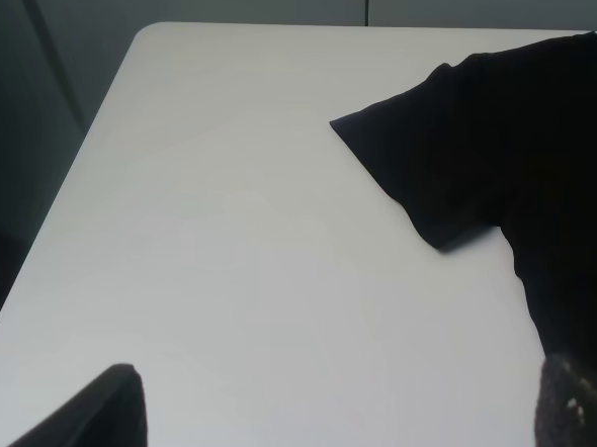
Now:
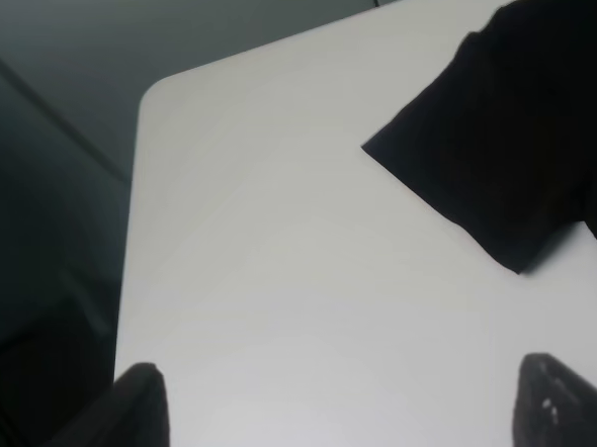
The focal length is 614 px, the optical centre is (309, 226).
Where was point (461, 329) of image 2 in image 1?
[378, 281]
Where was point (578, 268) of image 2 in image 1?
[487, 258]
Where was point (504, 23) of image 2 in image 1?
[473, 66]
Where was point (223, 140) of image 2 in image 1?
[204, 85]
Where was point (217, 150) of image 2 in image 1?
[196, 91]
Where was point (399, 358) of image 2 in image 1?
[317, 290]
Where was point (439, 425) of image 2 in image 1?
[339, 348]
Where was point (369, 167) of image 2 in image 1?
[332, 141]
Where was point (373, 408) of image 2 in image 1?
[284, 323]
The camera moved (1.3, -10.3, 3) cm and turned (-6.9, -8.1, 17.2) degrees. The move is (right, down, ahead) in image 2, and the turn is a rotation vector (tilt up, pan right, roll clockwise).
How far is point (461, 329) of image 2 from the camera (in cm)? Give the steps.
In image 1: (378, 281)
Lens distortion: small
With the camera's turn undone = (378, 281) rotated by (6.9, 8.1, -17.2) degrees = (469, 172)
Disparity in y = 172 − 329 = -157 px
Pixels from centre = 172 − 226 = -54 px
Depth = (focal length × move down − pixels from centre × move ahead) ÷ disparity = (614 × (-10.3) − (-54) × 3) ÷ (-157) = (-6324.2 − (-162)) ÷ (-157) = -6162.2 ÷ (-157) = 39.2 cm
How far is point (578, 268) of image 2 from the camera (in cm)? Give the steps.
In image 1: (487, 258)
Lens distortion: small
With the camera's turn undone = (487, 258) rotated by (6.9, 8.1, -17.2) degrees = (576, 114)
Disparity in y = 114 − 268 = -154 px
Pixels from centre = 114 − 226 = -112 px
Depth = (focal length × move down − pixels from centre × move ahead) ÷ disparity = (614 × (-10.3) − (-112) × 3) ÷ (-154) = (-6324.2 − (-336)) ÷ (-154) = -5988.2 ÷ (-154) = 38.9 cm
